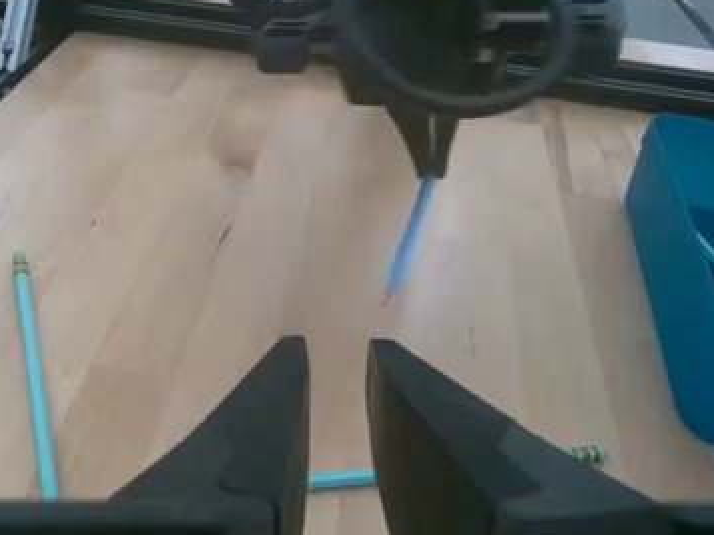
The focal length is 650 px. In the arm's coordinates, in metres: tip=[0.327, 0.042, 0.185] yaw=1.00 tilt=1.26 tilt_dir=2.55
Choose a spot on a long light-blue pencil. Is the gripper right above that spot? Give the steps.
Long light-blue pencil: pixel (39, 409)
Spot straight below the gripper: below the image
Offset right in the image ≈ -0.120 m
Offset up in the image ≈ 0.131 m
Image right, in the arm's axes = (cos(yaw), sin(yaw)) = (cos(1.00), sin(1.00)) = (0.540, 0.841)
Image up, in the arm's axes = (-sin(yaw), cos(yaw)) = (-0.841, 0.540)
Move = offset right × image right + offset up × image up = -0.120 × (0.540, 0.841) + 0.131 × (-0.841, 0.540) = (-0.175, -0.030) m
New position = tip + move = (0.327, 0.042) + (-0.175, -0.030) = (0.152, 0.012) m
Length of the move = √((-0.175)² + (-0.030)²) = 0.178 m
Lined up (within 0.02 m)? 0.178 ≥ 0.02, so no
